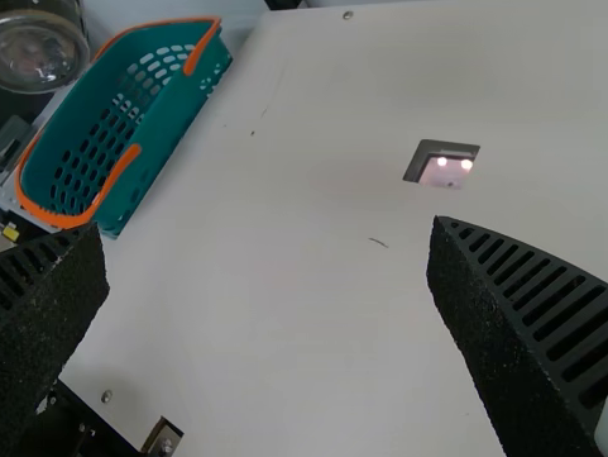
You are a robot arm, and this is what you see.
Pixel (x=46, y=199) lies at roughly 781 mm from the camera.
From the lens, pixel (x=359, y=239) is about 481 mm away.
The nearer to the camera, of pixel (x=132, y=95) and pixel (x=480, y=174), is pixel (x=480, y=174).
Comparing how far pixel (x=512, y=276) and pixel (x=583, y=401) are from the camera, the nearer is pixel (x=583, y=401).
